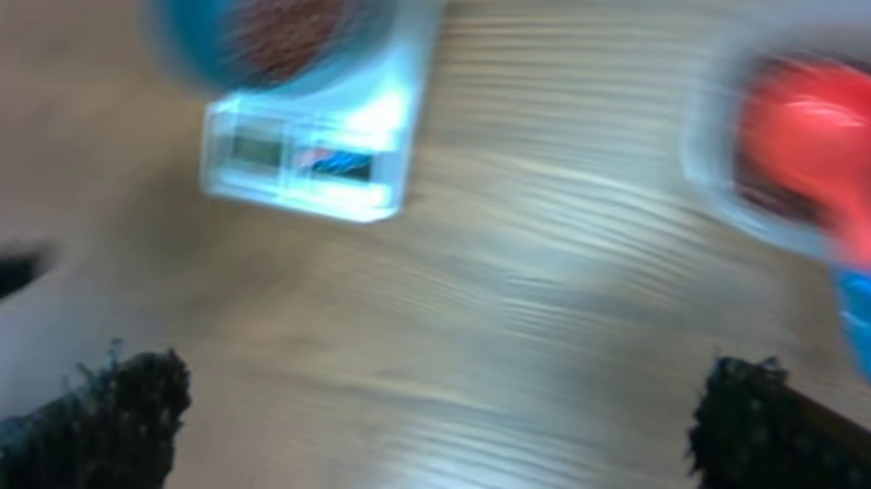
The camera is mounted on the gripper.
**distance gripper fingertips→the scale at (x=305, y=150) (cm)? Number only.**
32.6

**In which direction and by how much should the end effector translate sideways to align with the scoop at (x=839, y=133) (cm)?**
right by 19.0

**distance camera the scoop at (x=839, y=133)
Report lengths in cm. Number only.**
26.4

